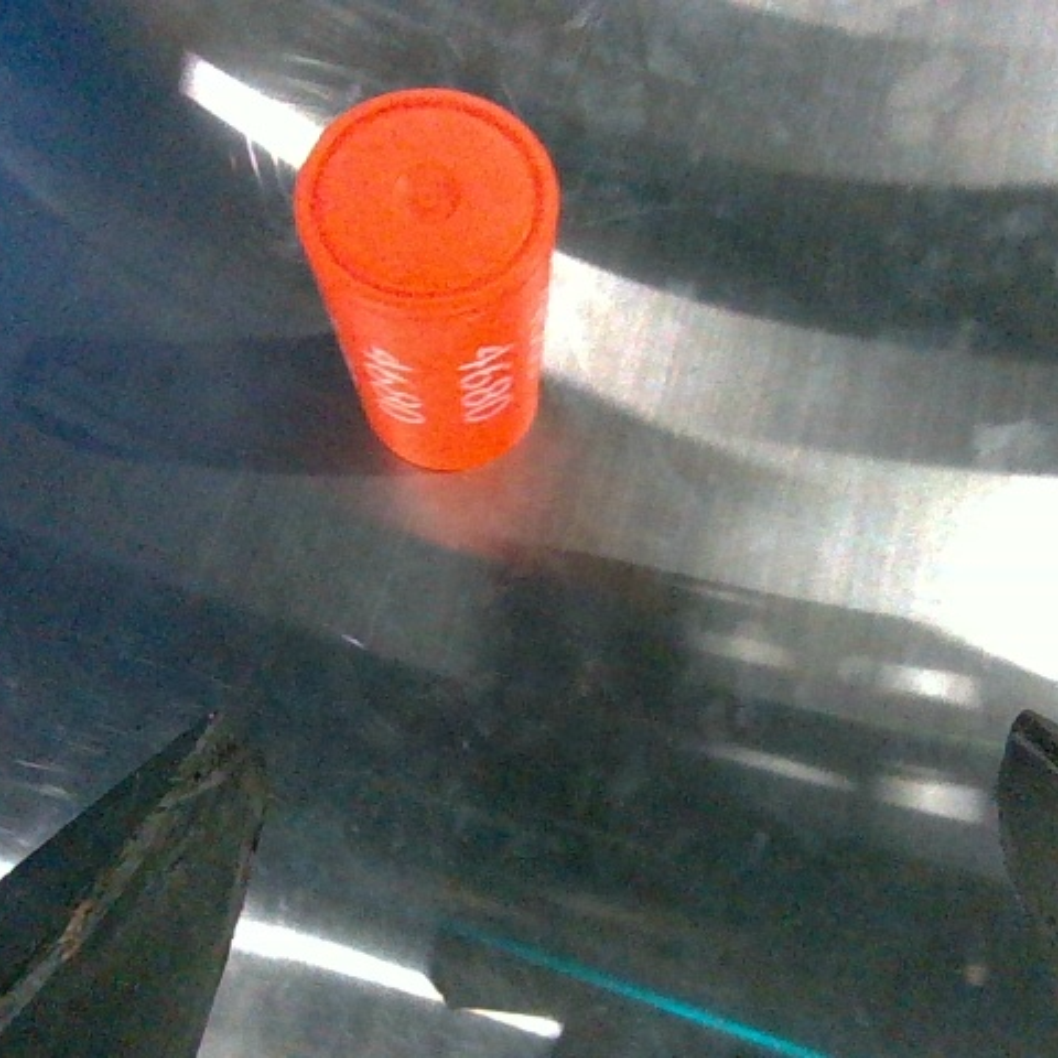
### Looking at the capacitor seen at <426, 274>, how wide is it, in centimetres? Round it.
To fit around the capacitor seen at <426, 274>, the fingers should spread 5 cm.

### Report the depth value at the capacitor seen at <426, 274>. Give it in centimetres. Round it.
The scene depth at the capacitor seen at <426, 274> is 16 cm.

